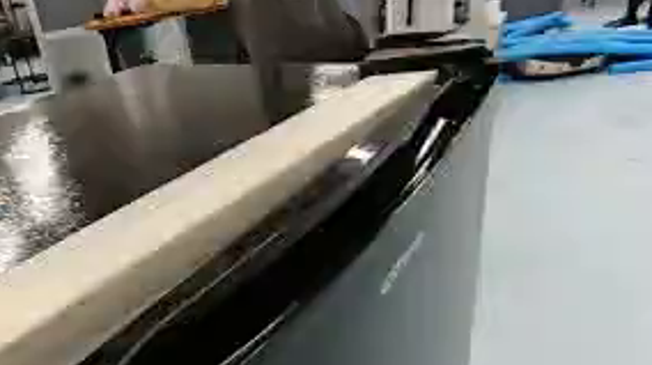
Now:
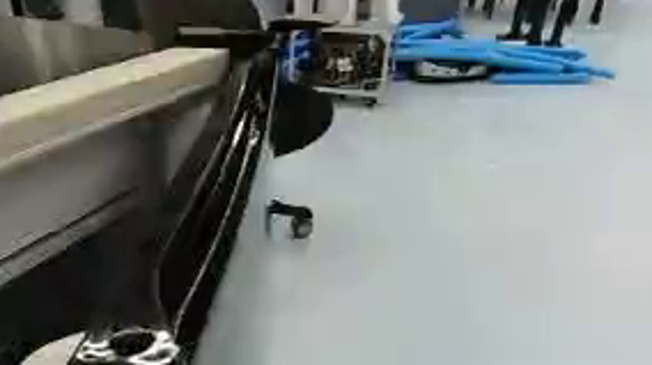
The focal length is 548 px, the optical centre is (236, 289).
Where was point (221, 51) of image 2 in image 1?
[431, 73]
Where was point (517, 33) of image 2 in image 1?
[633, 17]
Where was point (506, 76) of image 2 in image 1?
[627, 65]
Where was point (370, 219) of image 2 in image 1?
[501, 236]
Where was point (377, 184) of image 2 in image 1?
[501, 197]
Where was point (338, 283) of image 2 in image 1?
[478, 310]
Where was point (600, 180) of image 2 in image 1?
out of view
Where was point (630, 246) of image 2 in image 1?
out of view
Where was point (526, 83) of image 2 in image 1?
out of view
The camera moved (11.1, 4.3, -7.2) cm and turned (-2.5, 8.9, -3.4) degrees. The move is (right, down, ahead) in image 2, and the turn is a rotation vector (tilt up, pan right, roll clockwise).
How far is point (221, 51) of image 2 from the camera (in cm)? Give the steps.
Match in image 1: (431, 73)
Lens distortion: small
Corrected for the turn = (431, 73) rotated by (2.5, -8.9, 3.4) degrees = (355, 64)
Shift in x = 355 − 221 = 134 px
Pixels from centre = 355 − 236 = 119 px
Depth = (focal length × move right − pixels from centre × move ahead) ÷ shift = (548 × 11.1 − 119 × (-7.2)) ÷ 134 = (6082.8 − (-856.8)) ÷ 134 = 6939.6 ÷ 134 = 51.8 cm
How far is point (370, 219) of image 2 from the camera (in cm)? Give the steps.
Match in image 1: (501, 236)
Lens distortion: small
Corrected for the turn = (501, 236) rotated by (2.5, -8.9, 3.4) degrees = (407, 228)
Shift in x = 407 − 370 = 37 px
Pixels from centre = 407 − 236 = 171 px
Depth = (focal length × move right − pixels from centre × move ahead) ÷ shift = (548 × 11.1 − 171 × (-7.2)) ÷ 37 = (6082.8 − (-1231.2)) ÷ 37 = 7314 ÷ 37 = 197.7 cm
